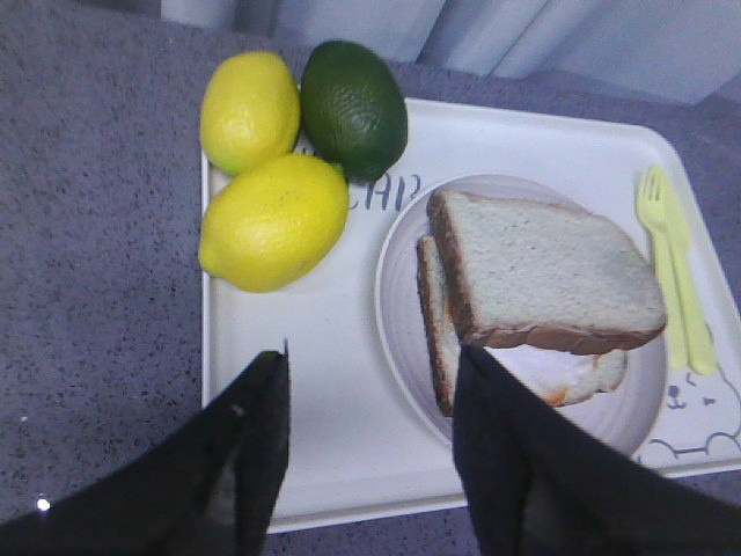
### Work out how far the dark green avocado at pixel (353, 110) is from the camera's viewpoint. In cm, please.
32.6 centimeters

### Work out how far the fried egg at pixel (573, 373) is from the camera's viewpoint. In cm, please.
34.9 centimeters

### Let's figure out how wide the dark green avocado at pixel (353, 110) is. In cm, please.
7.6 centimeters

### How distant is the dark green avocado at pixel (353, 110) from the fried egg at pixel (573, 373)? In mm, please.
207 millimeters

